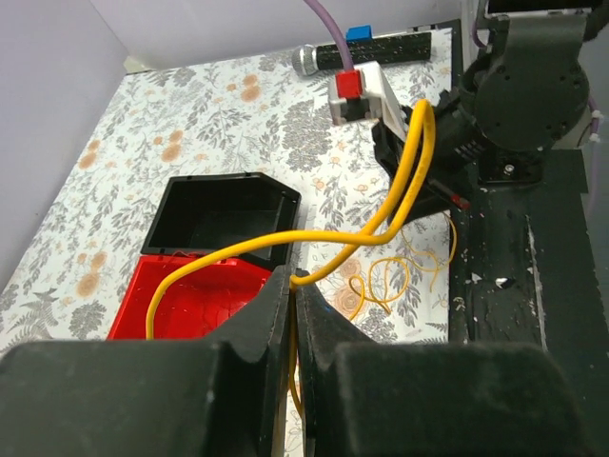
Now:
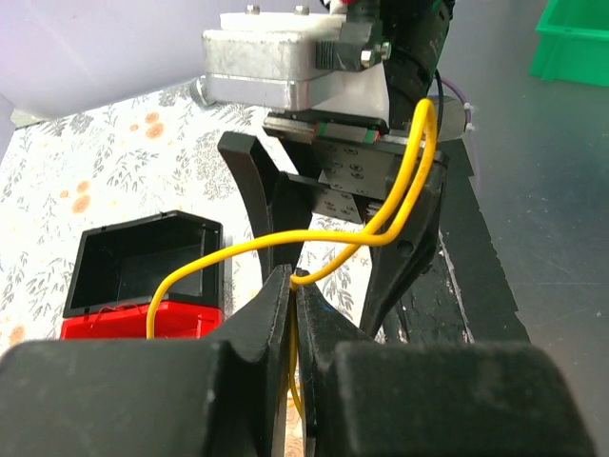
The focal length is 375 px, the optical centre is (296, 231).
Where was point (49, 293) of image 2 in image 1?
[130, 229]
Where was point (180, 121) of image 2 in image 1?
[276, 87]
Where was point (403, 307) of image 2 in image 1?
[475, 318]
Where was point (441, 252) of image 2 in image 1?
[529, 269]
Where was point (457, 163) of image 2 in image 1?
[569, 177]
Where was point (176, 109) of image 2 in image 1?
[274, 75]
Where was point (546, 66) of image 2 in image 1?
out of view
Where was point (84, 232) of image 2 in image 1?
[171, 178]
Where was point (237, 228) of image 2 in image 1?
[315, 201]
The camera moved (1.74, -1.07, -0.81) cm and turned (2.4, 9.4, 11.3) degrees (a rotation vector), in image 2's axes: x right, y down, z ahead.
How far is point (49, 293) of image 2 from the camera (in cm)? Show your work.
In image 1: (130, 229)
Lens distortion: small
With the camera's turn undone = (130, 229) rotated by (-2.4, -9.4, -11.3) degrees = (55, 287)
Parallax in x = 55 - 49 = 6 px, too small to triangulate
Depth ≈ 56.3 cm
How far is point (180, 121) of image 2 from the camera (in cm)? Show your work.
In image 1: (276, 87)
Lens distortion: small
With the camera's turn undone = (276, 87) rotated by (-2.4, -9.4, -11.3) degrees = (187, 114)
Parallax in x = 187 - 180 = 7 px, too small to triangulate
Depth ≈ 67.5 cm
